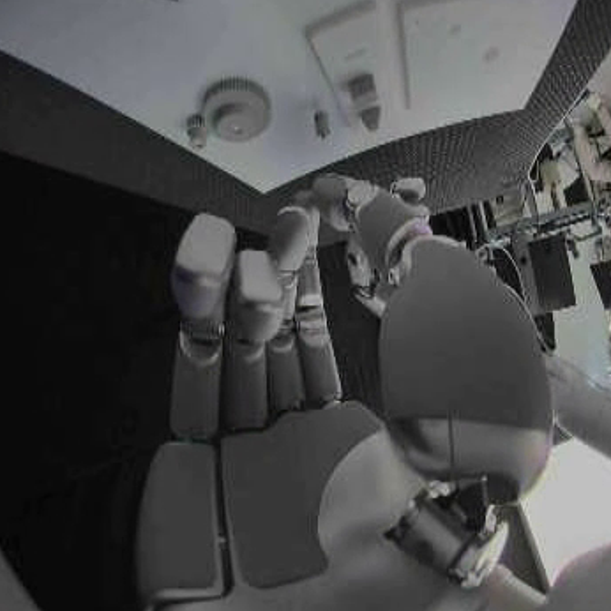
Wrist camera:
> Range to pixel 294,117? Report lengths in centimeters. A rough figure will do.
21 centimetres.
> Is pixel 246,154 nearer to the point the photo was taken from than pixel 537,301? (Y/N)
Y.
> Can you estimate how far pixel 539,235 is from pixel 537,301? Report lengths in centimeters. A rough figure will do.
27 centimetres.
> Tell me the distance between pixel 246,154 and pixel 294,117. Report lengths in centimeters. A rough figure will do.
7 centimetres.
> Compute the depth of pixel 216,158 in camera coordinates. Report lengths in centimeters. A rough figure will do.
24 centimetres.
> In three-dimensional space, how far apart are pixel 216,158 and pixel 283,27? Report lengths in centimeters. A rough figure will do.
16 centimetres.
